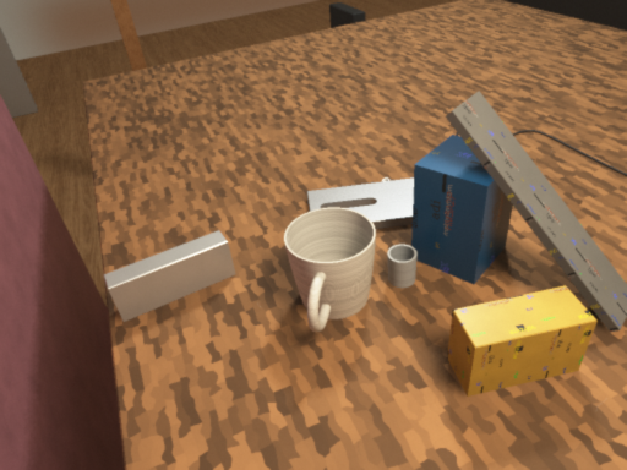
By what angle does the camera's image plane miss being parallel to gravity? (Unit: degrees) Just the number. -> 37
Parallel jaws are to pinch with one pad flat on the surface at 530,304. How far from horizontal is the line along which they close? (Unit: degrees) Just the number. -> 90
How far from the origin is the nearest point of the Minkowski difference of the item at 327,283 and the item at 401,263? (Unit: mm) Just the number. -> 19
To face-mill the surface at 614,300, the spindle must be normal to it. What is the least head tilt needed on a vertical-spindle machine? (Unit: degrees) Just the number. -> 44
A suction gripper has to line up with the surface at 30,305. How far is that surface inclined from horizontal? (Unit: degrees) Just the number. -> 90
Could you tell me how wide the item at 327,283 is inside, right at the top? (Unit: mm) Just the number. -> 84
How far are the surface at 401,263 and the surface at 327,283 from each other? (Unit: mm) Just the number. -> 89
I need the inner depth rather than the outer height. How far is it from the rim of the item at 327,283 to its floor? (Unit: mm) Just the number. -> 78
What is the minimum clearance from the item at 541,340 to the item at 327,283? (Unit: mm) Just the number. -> 90
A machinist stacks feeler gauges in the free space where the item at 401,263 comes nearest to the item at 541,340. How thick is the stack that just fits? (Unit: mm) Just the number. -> 96
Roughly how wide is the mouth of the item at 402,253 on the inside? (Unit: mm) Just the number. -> 25
